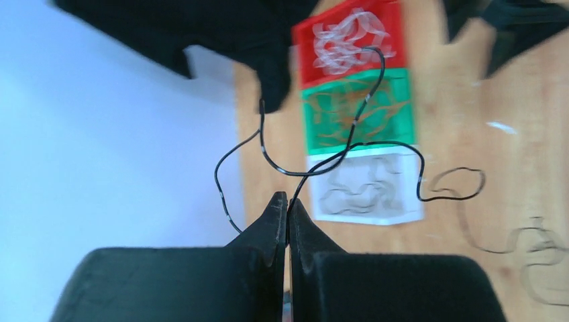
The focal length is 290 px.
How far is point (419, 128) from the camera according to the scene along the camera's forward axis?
0.48 meters

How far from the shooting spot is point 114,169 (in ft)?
1.89

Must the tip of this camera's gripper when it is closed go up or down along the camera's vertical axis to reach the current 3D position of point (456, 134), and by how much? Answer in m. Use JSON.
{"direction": "up", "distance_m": 0.064}

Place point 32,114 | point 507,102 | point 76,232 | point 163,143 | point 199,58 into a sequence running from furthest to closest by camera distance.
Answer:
point 199,58 > point 163,143 > point 76,232 > point 32,114 > point 507,102

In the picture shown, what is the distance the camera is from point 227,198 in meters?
0.77

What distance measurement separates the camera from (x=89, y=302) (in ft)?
0.10

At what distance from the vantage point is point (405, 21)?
479 mm

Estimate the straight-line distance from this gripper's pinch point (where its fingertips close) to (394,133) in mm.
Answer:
388

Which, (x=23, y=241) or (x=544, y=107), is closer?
(x=544, y=107)

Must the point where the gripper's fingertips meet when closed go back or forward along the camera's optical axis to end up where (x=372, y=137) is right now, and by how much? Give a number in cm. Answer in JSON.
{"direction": "forward", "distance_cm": 35.8}

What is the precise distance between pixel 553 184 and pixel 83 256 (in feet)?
2.48

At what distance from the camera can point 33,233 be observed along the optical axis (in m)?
0.48

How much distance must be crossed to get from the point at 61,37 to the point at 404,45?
60.2cm

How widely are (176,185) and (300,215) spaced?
0.62m

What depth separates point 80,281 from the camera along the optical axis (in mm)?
32

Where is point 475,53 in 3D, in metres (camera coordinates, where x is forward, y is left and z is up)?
(0.417, -0.271, 0.161)

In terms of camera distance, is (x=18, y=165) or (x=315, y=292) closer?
(x=315, y=292)

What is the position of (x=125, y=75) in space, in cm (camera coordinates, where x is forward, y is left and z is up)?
(59.9, 34.3, 18.4)

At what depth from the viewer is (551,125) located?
14.53 inches

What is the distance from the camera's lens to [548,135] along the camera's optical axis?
0.37 metres

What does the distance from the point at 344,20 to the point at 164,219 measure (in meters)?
0.55

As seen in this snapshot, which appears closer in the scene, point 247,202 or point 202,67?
point 202,67

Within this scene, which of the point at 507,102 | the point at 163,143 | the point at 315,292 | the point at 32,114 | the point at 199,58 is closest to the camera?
the point at 315,292

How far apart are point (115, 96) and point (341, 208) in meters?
0.50

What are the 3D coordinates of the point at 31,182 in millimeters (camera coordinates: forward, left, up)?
(483, 435, -32)

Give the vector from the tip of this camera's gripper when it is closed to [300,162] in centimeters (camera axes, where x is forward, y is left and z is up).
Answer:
(50.8, -2.6, 2.1)

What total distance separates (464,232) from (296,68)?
17.85 inches
